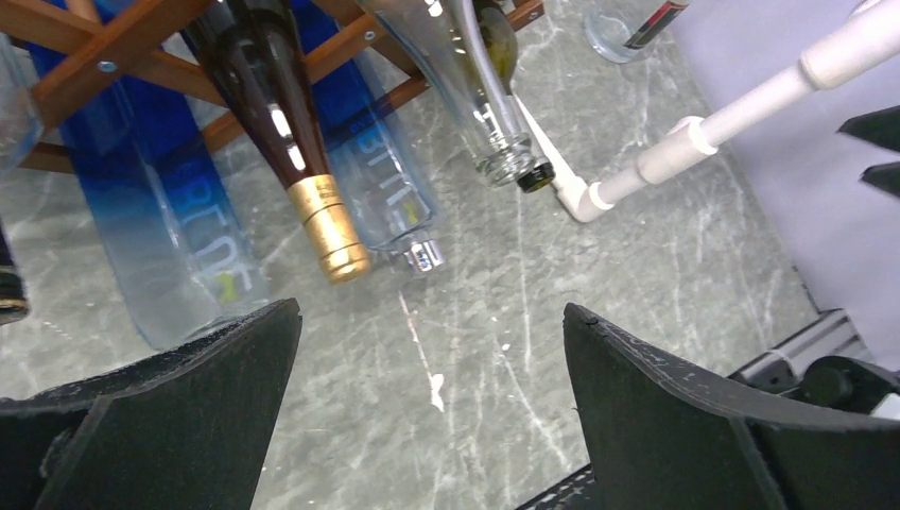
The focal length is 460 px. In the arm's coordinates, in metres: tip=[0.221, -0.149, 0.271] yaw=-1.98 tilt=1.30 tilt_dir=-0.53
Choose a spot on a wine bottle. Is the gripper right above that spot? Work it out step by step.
Wine bottle: at (242, 36)
Where the gripper would land: (312, 390)
Gap right in the image ≈ -0.087 m
Gap up in the image ≈ 0.181 m
Image right, in the arm's axes = (cos(yaw), sin(yaw)) = (cos(-1.98), sin(-1.98)) = (-0.398, -0.917)
Image up, in the arm's axes = (-sin(yaw), cos(yaw)) = (0.917, -0.398)
Move = gap right × image right + gap up × image up = -0.087 × (-0.398, -0.917) + 0.181 × (0.917, -0.398) = (0.201, 0.008) m
Target = tip + move = (0.221, -0.149) + (0.201, 0.008) = (0.422, -0.141) m
Distance to move = √(0.201² + 0.008²) = 0.201 m
Lined up (within 0.02 m)? 0.201 ≥ 0.02, so no
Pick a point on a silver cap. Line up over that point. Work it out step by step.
Silver cap: at (422, 255)
Where the gripper would land: (312, 390)
Gap right in the image ≈ 0.059 m
Gap up in the image ≈ 0.096 m
Image right, in the arm's axes = (cos(yaw), sin(yaw)) = (cos(-1.98), sin(-1.98)) = (-0.398, -0.917)
Image up, in the arm's axes = (-sin(yaw), cos(yaw)) = (0.917, -0.398)
Move = gap right × image right + gap up × image up = 0.059 × (-0.398, -0.917) + 0.096 × (0.917, -0.398) = (0.065, -0.092) m
Target = tip + move = (0.221, -0.149) + (0.065, -0.092) = (0.286, -0.241) m
Distance to move = √(0.065² + (-0.092)²) = 0.113 m
Lined up already (within 0.02 m)? 0.113 ≥ 0.02, so no
